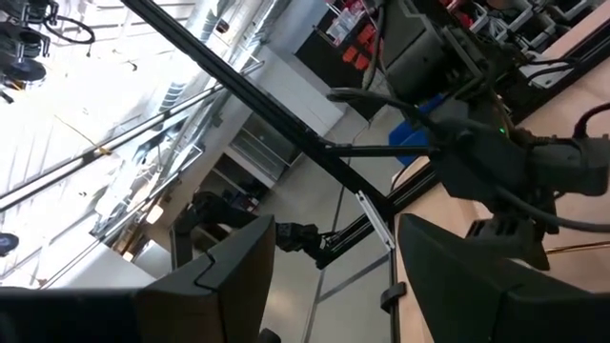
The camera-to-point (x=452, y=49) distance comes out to 0.27 meters.
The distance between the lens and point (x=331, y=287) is 2.55 meters.
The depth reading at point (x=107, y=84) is 3.32 meters.
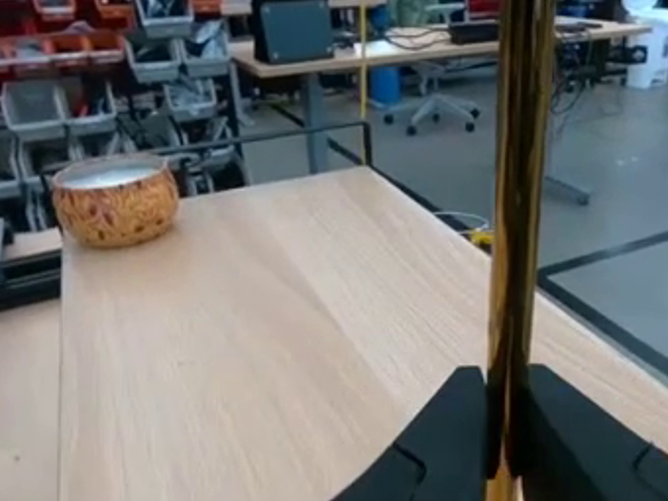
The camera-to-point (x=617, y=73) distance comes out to 4.65 meters.
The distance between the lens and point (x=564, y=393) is 0.09 meters.
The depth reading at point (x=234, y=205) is 0.41 meters.
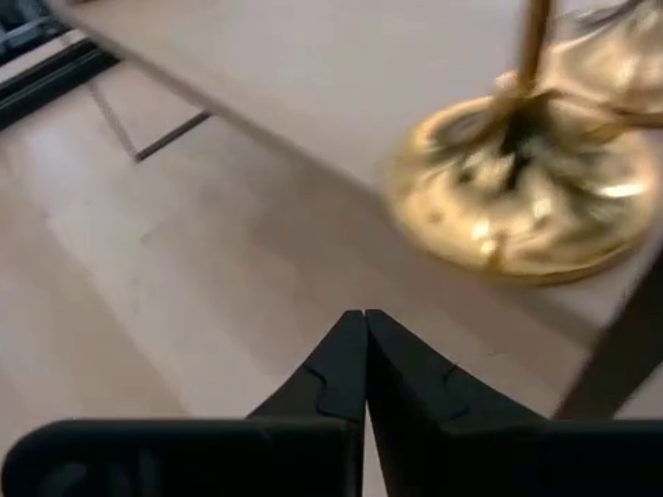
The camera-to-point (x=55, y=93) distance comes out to 0.54 meters.
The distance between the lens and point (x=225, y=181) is 0.38 meters.
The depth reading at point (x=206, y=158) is 0.40 meters.
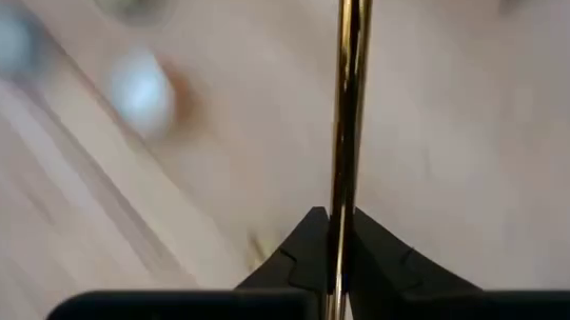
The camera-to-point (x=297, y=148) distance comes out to 0.28 meters.
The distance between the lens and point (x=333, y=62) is 0.28 meters.
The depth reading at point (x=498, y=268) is 0.23 meters.
